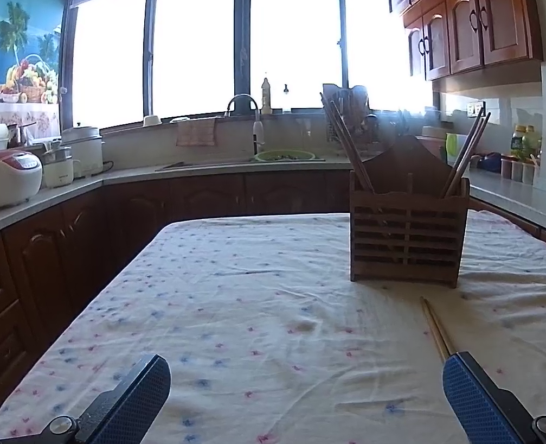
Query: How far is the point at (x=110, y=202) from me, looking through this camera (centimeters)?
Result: 151.2
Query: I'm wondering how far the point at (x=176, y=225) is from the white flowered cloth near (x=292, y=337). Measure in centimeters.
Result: 49.5
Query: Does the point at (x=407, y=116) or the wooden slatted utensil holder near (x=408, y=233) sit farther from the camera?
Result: point at (x=407, y=116)
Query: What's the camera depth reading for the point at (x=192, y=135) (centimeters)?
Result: 195.5
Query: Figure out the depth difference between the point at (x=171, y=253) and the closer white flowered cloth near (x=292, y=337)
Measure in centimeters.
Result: 24.7
